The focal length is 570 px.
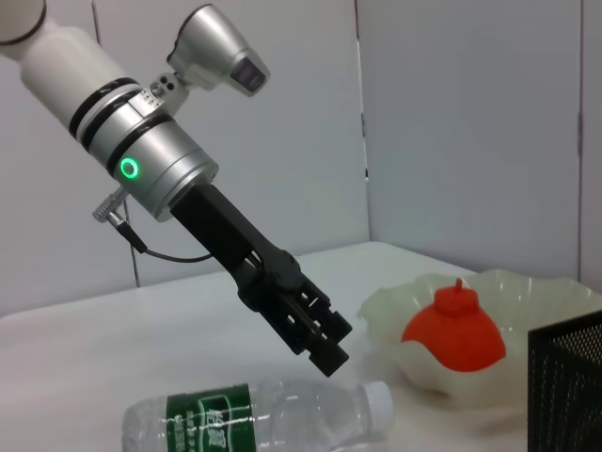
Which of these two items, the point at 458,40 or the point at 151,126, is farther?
the point at 458,40

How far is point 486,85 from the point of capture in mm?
711

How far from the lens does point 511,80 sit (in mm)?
678

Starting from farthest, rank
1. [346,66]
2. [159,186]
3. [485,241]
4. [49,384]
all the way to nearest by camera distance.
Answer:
[346,66]
[485,241]
[49,384]
[159,186]

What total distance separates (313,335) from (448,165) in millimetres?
490

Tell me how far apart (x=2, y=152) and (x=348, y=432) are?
0.602 m

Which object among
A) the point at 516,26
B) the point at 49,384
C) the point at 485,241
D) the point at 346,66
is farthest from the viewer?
the point at 346,66

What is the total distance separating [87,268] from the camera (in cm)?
82.1

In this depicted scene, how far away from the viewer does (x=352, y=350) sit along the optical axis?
0.565 metres

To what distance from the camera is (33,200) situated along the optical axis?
0.776 m

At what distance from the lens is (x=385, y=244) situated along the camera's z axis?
981mm

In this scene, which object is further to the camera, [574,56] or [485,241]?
[485,241]

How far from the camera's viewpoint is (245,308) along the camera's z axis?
71.8 cm

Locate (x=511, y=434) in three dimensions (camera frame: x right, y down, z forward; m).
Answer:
(0.143, 0.145, 0.404)

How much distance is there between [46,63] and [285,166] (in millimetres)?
547

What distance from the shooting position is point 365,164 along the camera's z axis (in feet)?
3.173

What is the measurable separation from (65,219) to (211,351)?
343mm

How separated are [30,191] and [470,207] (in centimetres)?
59.6

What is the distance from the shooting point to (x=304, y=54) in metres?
0.881

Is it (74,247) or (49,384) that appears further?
(74,247)

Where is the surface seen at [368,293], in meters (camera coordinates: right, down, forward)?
(0.078, 0.085, 0.733)

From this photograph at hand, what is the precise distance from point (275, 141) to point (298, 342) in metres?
0.556

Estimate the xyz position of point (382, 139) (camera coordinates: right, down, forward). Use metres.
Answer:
(0.120, -0.141, 0.916)
